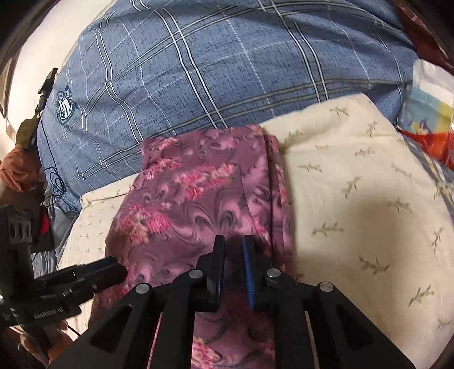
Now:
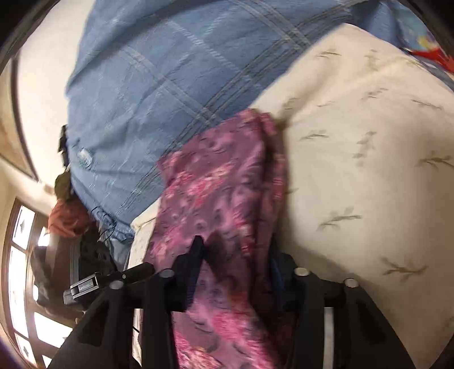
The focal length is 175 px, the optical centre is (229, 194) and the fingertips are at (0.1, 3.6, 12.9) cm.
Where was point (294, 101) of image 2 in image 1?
[299, 135]
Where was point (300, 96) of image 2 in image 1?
[304, 133]
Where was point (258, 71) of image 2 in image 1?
[279, 100]
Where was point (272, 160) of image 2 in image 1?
[274, 175]
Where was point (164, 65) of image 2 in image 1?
[200, 54]
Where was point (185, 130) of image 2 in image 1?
[189, 122]
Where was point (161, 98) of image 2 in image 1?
[181, 82]
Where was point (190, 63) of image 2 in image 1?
[226, 65]
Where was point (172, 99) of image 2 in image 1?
[191, 88]
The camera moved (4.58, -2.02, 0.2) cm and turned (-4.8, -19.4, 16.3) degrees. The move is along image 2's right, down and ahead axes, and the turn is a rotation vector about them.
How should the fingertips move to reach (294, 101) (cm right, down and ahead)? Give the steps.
Same point in image 1: (299, 135)
Lens distortion: large, but it has little effect on this depth
With the camera's turn undone = (299, 135) rotated by (4.8, 19.4, -16.3) degrees = (357, 71)
Shift in x = 357 - 294 = 63 px
Pixels from centre = 357 - 229 = 128 px
Depth = (focal length × move right - pixels from centre × move ahead) / shift = (175 × 4.58 - 128 × 0.2) / 63 = (801.5 - 25.6) / 63 = 775.9 / 63 = 12.3 cm
Right of the camera ≈ 5.4 cm
Down from the camera ≈ -7.8 cm
From the fingertips = (right, down, depth) - fingertips = (5.4, -7.8, 12.3) - (0.1, 3.6, 12.9) = (5.3, -11.4, -0.6) cm
Is that point where the fingertips would close? no
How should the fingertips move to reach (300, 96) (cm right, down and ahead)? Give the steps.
Same point in image 1: (304, 133)
Lens distortion: large, but it has little effect on this depth
With the camera's turn undone = (304, 133) rotated by (4.8, 19.4, -16.3) degrees = (364, 66)
Shift in x = 364 - 300 = 64 px
Pixels from centre = 364 - 229 = 135 px
Depth = (focal length × move right - pixels from centre × move ahead) / shift = (175 × 4.58 - 135 × 0.2) / 64 = (801.5 - 27) / 64 = 774.5 / 64 = 12.1 cm
Right of the camera ≈ 5.9 cm
Down from the camera ≈ -8.2 cm
From the fingertips = (right, down, depth) - fingertips = (5.9, -8.2, 12.1) - (0.1, 3.6, 12.9) = (5.8, -11.8, -0.8) cm
Is that point where the fingertips would close? no
